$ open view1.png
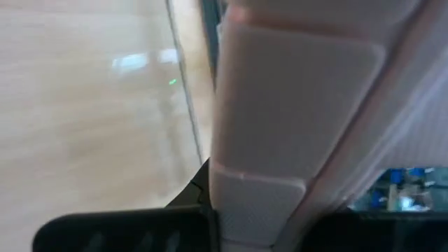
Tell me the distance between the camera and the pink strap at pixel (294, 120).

roughly 4.9 centimetres

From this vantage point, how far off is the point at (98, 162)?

roughly 26.5 centimetres

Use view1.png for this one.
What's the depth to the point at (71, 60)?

roughly 24.0 centimetres

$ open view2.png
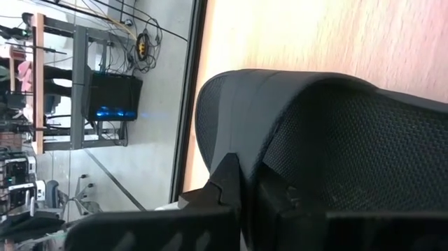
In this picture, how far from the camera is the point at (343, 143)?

roughly 16.7 centimetres

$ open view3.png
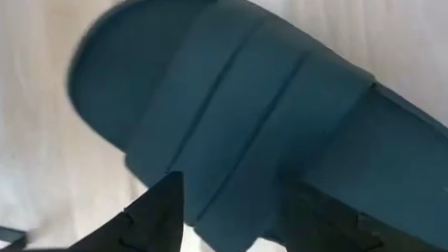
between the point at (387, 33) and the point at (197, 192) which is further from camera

the point at (387, 33)

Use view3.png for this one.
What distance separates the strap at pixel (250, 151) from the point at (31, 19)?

roughly 16.9 centimetres

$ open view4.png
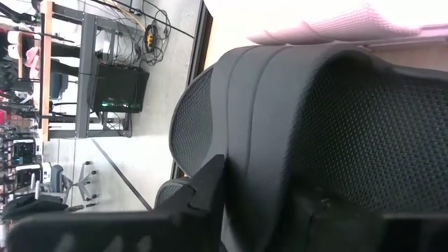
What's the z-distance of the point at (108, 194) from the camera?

roughly 309.5 centimetres

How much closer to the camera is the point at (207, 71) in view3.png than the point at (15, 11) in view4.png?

199.8 centimetres

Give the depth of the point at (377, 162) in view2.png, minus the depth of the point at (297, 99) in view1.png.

10.9 centimetres

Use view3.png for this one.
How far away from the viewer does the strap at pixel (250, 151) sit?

roughly 12.0 centimetres

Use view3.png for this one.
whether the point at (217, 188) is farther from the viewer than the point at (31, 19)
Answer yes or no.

no

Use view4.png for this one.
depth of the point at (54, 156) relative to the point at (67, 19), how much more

roughly 258.1 centimetres

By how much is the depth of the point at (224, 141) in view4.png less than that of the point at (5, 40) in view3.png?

9.0 centimetres

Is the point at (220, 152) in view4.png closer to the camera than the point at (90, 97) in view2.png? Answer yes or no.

yes

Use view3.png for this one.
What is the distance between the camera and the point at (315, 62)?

roughly 11.7 centimetres

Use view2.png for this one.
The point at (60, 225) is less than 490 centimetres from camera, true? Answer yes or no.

yes

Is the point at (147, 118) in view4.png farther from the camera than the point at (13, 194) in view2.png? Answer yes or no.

no

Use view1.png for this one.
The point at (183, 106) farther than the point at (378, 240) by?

roughly 32.0 centimetres

